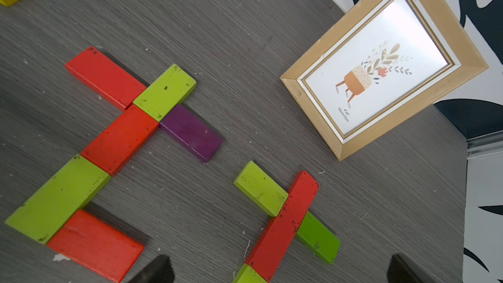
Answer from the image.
lateral move to align with the lime green building block located at (174, 83) (metres; count right as positive): -0.119
forward gap from the jaw tips along the gripper's pointing direction to the lime green building block located at (174, 83) (metres): 0.174
wrist frame vert delta from the gripper axis to the lime green building block located at (174, 83) (metres; count up as positive): 0.028
